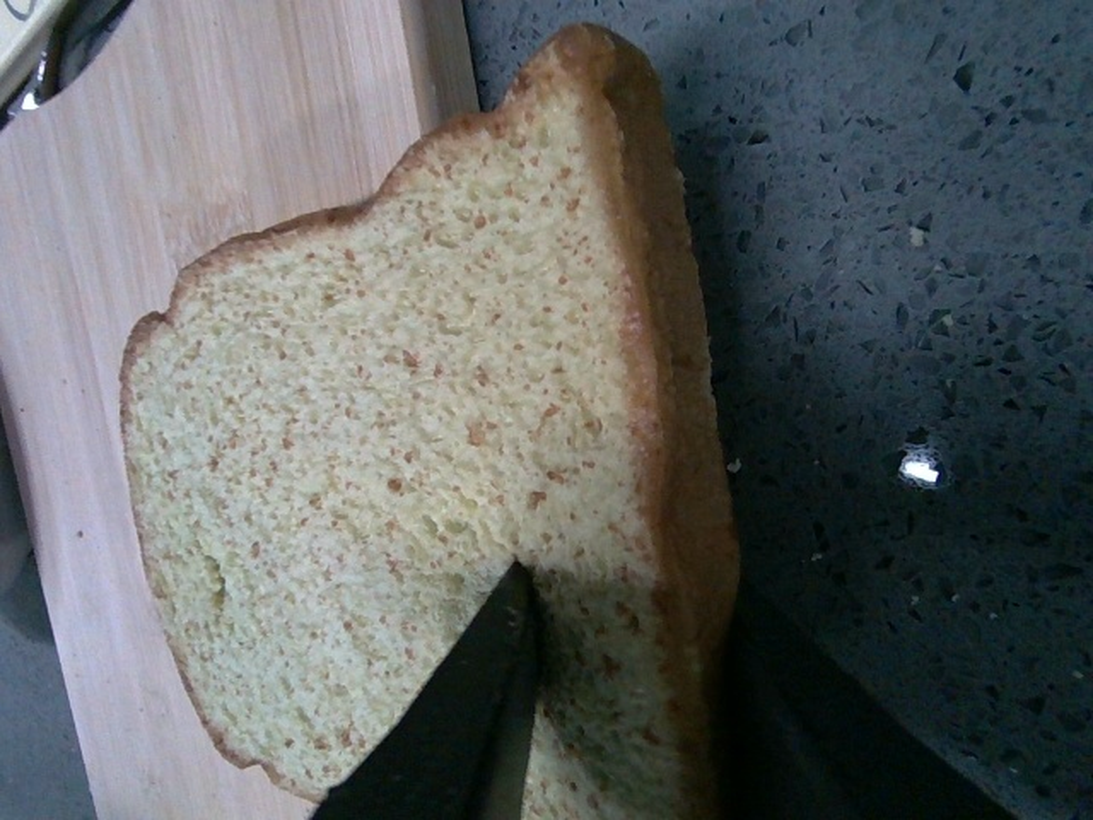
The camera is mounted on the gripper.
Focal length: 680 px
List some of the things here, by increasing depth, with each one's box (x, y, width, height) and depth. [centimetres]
- bread slice: [121, 26, 617, 794], 11.1 cm
- wooden cutting board: [0, 0, 476, 820], 15.1 cm

